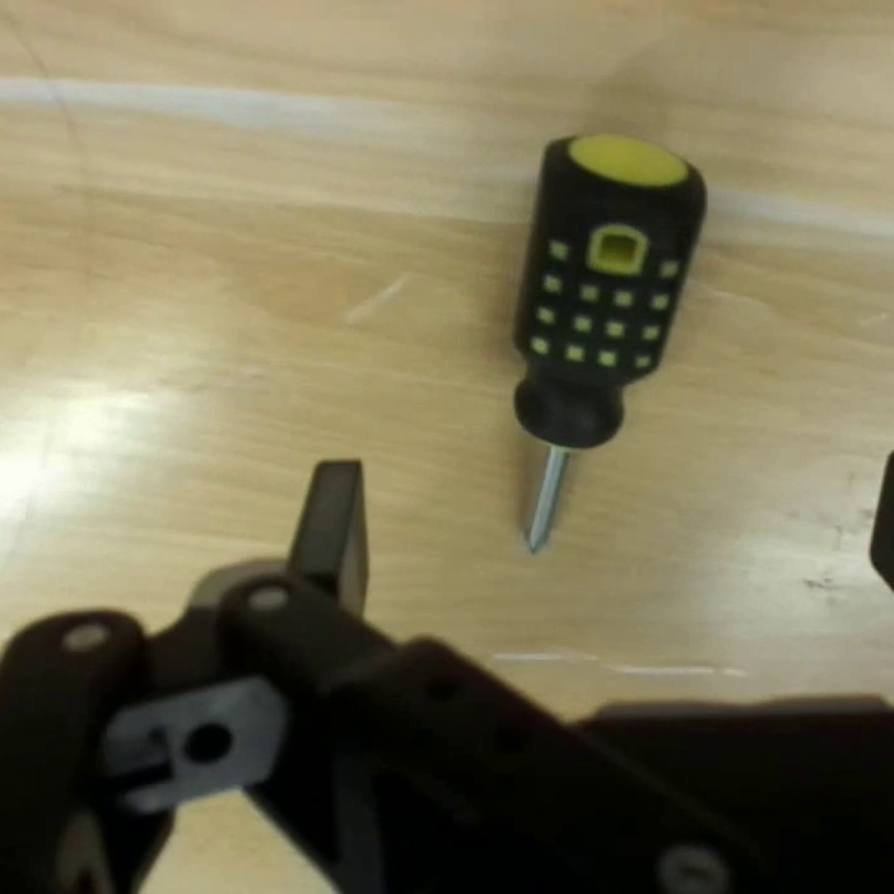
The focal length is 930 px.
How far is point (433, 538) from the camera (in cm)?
24.0
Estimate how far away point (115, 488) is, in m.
0.239
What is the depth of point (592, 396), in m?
0.193
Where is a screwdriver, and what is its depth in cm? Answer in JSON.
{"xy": [622, 189], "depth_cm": 16.2}
